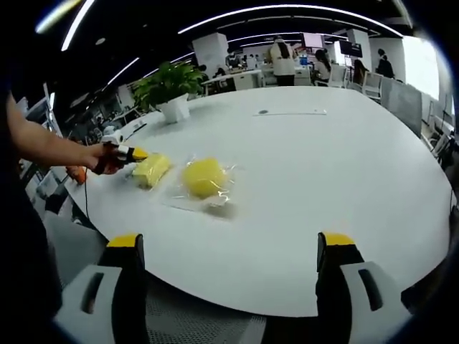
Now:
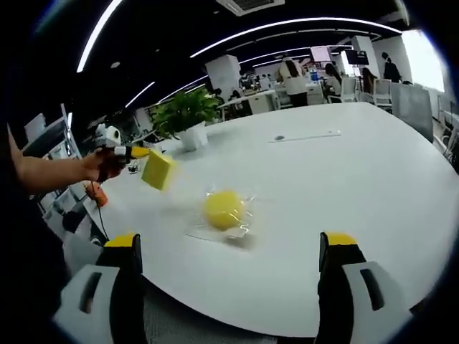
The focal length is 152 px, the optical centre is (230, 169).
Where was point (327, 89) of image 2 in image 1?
[314, 74]
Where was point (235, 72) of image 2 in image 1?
[223, 50]
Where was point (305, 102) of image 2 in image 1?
[292, 84]
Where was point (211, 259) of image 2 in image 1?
[191, 229]
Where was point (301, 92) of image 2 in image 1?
[289, 74]
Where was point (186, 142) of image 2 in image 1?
[168, 115]
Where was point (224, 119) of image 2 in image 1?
[207, 94]
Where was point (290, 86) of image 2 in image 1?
[278, 67]
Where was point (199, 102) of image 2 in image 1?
[183, 74]
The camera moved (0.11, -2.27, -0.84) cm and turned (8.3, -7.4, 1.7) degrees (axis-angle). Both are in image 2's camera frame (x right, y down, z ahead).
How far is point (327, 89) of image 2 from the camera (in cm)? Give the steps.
Same point in image 1: (314, 74)
Lens distortion: too large to triangulate
Depth by eye ≈ 207.4 cm
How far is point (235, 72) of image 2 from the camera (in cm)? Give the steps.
Same point in image 1: (223, 50)
Lens distortion: too large to triangulate
Depth by eye ≈ 483.0 cm
